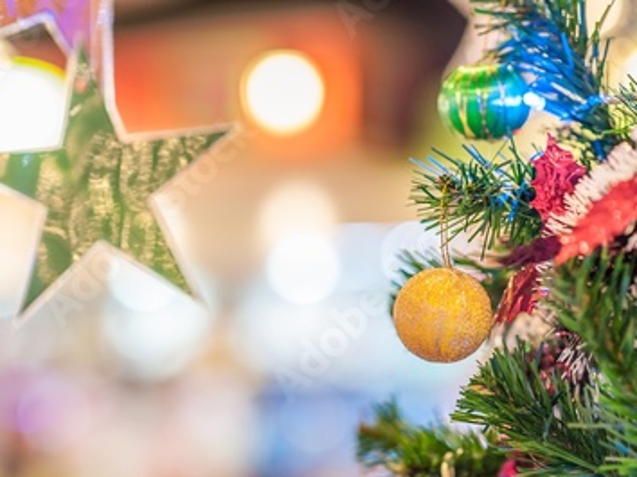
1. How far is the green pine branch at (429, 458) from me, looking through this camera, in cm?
81.4 centimeters
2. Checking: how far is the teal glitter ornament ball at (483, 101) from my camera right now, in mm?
773 millimeters
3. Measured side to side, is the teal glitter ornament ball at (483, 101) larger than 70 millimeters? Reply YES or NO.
NO
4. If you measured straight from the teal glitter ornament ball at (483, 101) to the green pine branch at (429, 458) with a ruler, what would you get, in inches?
7.8 inches
